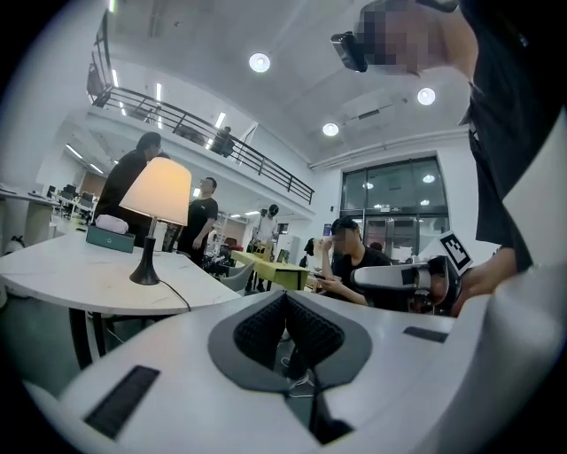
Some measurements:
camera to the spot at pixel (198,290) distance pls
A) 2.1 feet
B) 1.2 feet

B

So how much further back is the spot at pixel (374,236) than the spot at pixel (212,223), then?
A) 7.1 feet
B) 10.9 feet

A

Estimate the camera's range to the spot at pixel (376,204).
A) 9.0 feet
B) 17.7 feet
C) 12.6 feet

C

